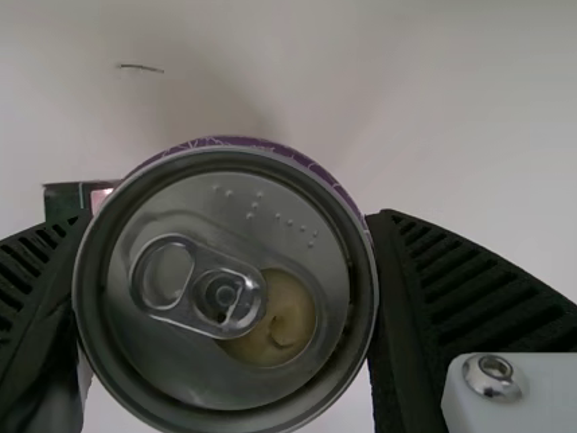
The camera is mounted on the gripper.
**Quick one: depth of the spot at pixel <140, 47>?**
25.9 cm

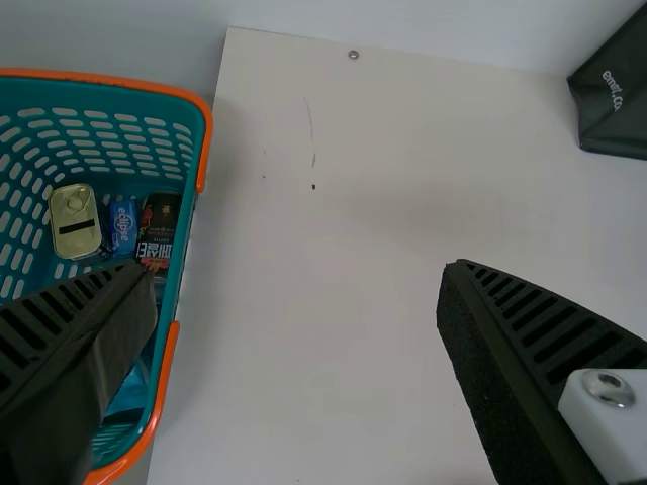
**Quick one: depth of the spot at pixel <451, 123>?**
51.3 cm

